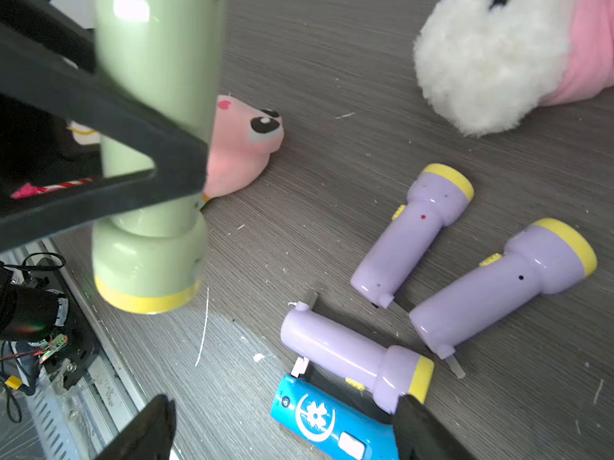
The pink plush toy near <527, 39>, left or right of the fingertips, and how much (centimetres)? right: 15.9 centimetres
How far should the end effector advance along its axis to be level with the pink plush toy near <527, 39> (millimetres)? 174 millimetres
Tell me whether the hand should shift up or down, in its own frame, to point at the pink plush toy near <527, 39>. up
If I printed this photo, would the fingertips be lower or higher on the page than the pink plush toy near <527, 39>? lower
